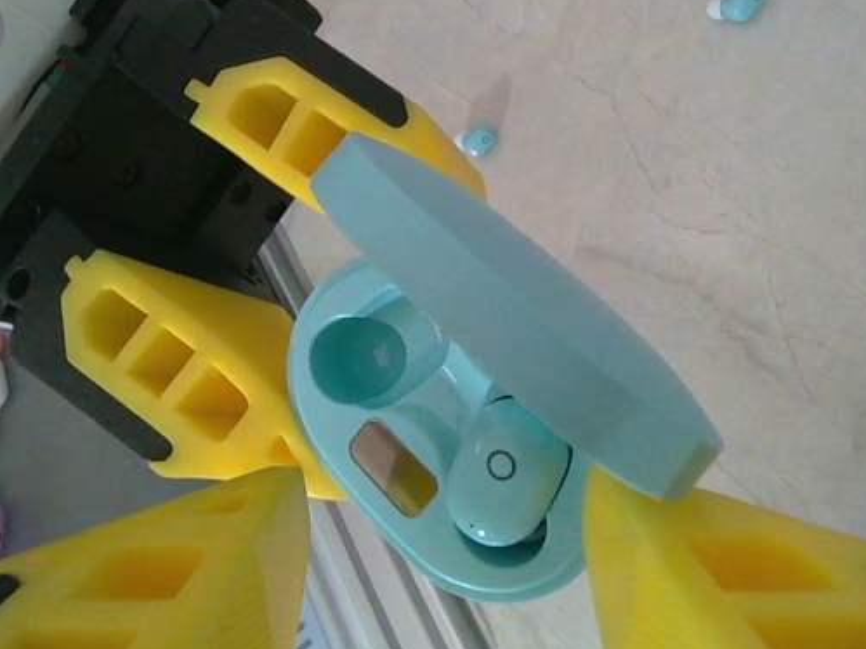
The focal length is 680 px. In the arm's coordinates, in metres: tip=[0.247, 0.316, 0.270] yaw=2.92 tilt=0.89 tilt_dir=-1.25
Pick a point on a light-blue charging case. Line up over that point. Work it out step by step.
Light-blue charging case: at (455, 318)
Spot straight below the gripper: (459, 498)
Error right in the picture ≈ 0.017 m
Error up in the picture ≈ 0.019 m
Picture right, in the arm's axes = (cos(yaw), sin(yaw)) = (cos(2.92), sin(2.92)) = (-0.976, 0.220)
Picture up, in the arm's axes = (-sin(yaw), cos(yaw)) = (-0.220, -0.976)
Move = error right · picture right + error up · picture up = 0.017 · (-0.976, 0.220) + 0.019 · (-0.220, -0.976) = (-0.021, -0.015) m
Goal = tip + move = (0.247, 0.316) + (-0.021, -0.015) = (0.226, 0.301) m
Length of the move = √((-0.021)² + (-0.015)²) = 0.026 m
Lined up to begin with (within 0.02 m)? 0.026 ≥ 0.02, so no
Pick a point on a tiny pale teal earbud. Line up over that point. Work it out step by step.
Tiny pale teal earbud: at (741, 6)
Spot straight below the gripper: (459, 498)
Error right in the picture ≈ 0.020 m
Error up in the picture ≈ 0.208 m
Picture right, in the arm's axes = (cos(yaw), sin(yaw)) = (cos(2.92), sin(2.92)) = (-0.976, 0.220)
Picture up, in the arm's axes = (-sin(yaw), cos(yaw)) = (-0.220, -0.976)
Move = error right · picture right + error up · picture up = 0.020 · (-0.976, 0.220) + 0.208 · (-0.220, -0.976) = (-0.065, -0.199) m
Goal = tip + move = (0.247, 0.316) + (-0.065, -0.199) = (0.182, 0.117) m
Length of the move = √((-0.065)² + (-0.199)²) = 0.209 m
Lined up to begin with (within 0.02 m)? 0.209 ≥ 0.02, so no
